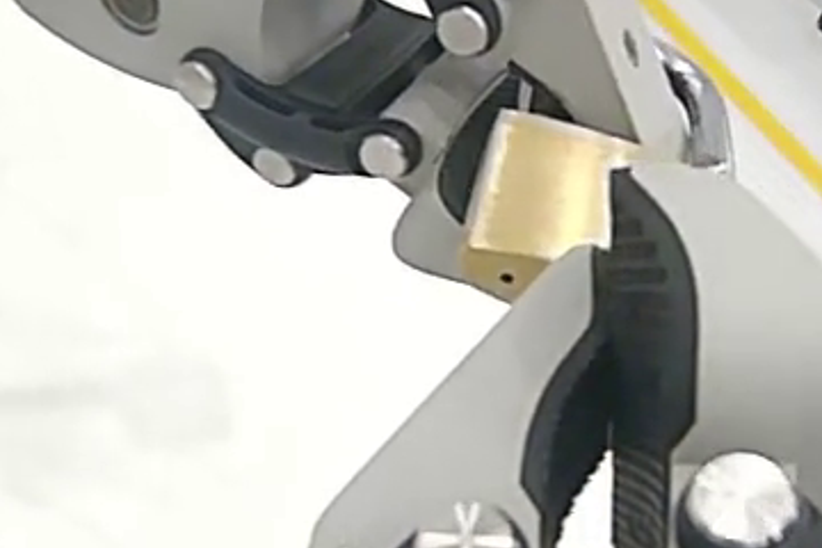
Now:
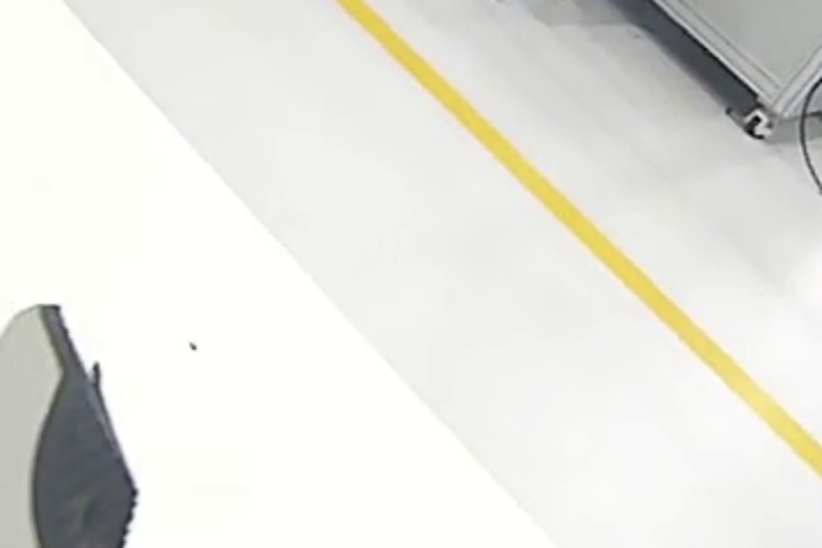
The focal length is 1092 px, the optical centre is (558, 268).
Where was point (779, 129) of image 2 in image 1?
out of view
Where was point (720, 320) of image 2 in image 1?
out of view
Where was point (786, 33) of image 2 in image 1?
out of view
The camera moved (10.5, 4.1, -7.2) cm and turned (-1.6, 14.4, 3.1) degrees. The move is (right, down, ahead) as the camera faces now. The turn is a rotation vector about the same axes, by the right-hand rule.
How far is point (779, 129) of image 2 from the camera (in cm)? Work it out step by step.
Same point in image 1: out of view, so can't triangulate
Depth by eye ≈ 369.3 cm
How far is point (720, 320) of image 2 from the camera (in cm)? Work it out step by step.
Same point in image 1: out of view, so can't triangulate
Depth by eye ≈ 244.3 cm
